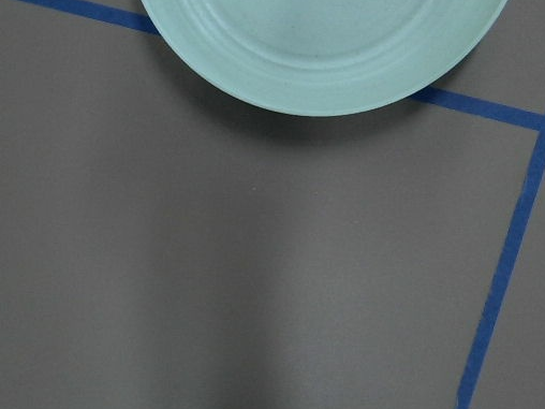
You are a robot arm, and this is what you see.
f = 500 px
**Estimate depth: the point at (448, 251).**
323 millimeters

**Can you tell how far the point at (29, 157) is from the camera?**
330 millimeters

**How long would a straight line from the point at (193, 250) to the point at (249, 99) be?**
109 millimeters

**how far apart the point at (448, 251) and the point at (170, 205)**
185 millimeters

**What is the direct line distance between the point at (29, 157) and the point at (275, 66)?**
176 millimeters

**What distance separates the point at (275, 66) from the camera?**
304 millimeters

